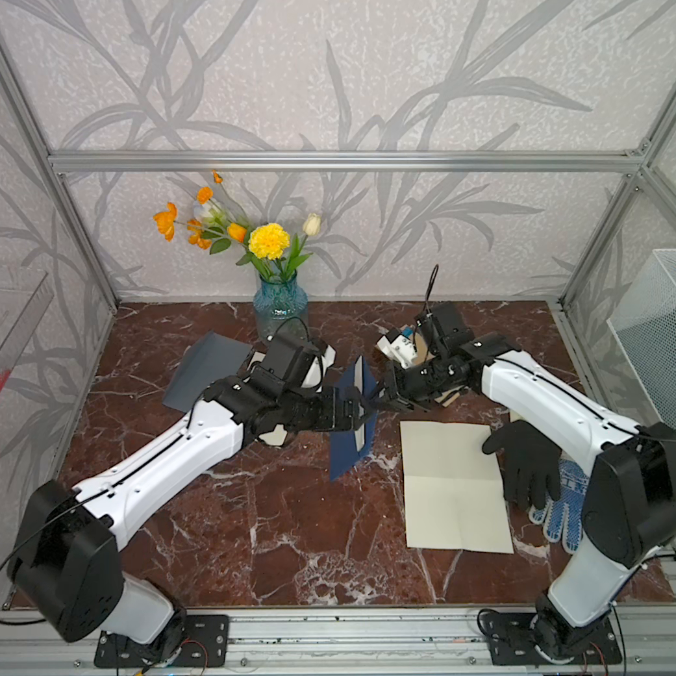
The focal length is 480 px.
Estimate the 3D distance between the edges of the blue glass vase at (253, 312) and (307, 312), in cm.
12.0
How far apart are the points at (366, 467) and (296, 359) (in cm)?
40.1
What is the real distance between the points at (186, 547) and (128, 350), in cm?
49.7
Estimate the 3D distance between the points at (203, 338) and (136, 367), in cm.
16.6
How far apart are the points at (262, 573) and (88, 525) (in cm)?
45.5
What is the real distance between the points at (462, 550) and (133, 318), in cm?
91.0
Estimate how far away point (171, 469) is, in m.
0.488
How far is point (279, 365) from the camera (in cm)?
62.0
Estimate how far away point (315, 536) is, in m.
0.863
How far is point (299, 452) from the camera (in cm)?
96.3
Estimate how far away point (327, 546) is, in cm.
85.2
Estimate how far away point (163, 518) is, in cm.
88.3
